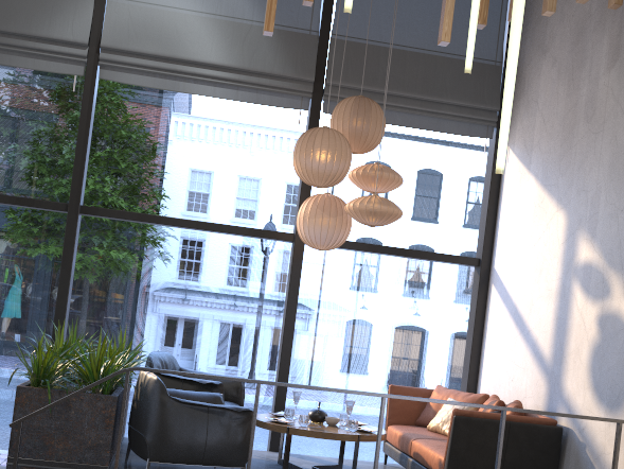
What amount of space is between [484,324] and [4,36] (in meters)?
5.13

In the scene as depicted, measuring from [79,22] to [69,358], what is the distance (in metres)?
3.15

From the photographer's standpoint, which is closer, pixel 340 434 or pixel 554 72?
pixel 340 434

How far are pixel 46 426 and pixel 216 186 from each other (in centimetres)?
1951

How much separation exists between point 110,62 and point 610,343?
509 cm

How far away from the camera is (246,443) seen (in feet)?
21.5

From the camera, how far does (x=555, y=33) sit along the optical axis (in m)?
8.18

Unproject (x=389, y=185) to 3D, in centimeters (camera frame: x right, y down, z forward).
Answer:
(65, -41, 787)

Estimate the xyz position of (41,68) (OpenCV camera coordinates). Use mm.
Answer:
(-2431, -1486, 8628)

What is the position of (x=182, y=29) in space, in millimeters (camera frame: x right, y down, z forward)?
(-1184, -1874, 8795)

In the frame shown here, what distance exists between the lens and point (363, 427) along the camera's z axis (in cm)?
748

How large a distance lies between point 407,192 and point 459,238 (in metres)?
1.98

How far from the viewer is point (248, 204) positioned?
26.1 metres

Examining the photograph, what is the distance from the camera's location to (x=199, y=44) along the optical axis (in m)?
8.79

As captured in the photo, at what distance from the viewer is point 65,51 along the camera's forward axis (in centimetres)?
861

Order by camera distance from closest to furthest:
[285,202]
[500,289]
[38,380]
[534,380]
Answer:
[38,380] → [534,380] → [500,289] → [285,202]

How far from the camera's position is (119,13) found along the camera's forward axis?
8.73 m

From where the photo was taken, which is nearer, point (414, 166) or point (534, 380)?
point (534, 380)

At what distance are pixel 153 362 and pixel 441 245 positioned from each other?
1946 cm

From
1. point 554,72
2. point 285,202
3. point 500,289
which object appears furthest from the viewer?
point 285,202

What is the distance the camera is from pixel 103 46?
28.3 ft

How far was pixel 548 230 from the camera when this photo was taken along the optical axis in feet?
25.2

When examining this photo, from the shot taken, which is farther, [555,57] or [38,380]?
[555,57]
